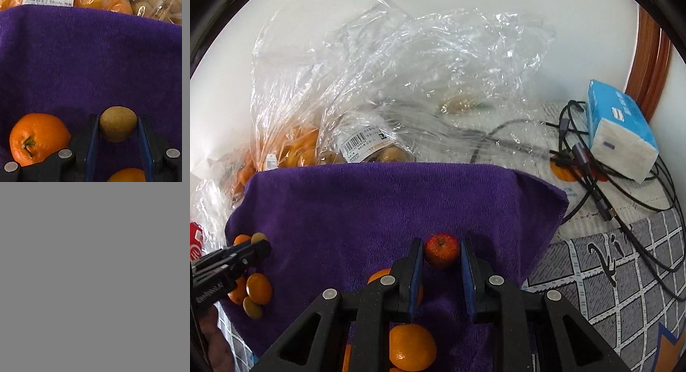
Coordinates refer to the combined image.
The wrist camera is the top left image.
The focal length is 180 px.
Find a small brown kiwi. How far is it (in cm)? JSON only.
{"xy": [118, 125], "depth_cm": 11.3}
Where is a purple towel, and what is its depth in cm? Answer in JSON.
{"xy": [121, 61], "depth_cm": 16.0}
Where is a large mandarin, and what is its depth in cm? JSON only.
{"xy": [39, 138], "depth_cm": 8.7}
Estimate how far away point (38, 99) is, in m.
0.129
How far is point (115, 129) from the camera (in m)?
0.113
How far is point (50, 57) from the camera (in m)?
0.142
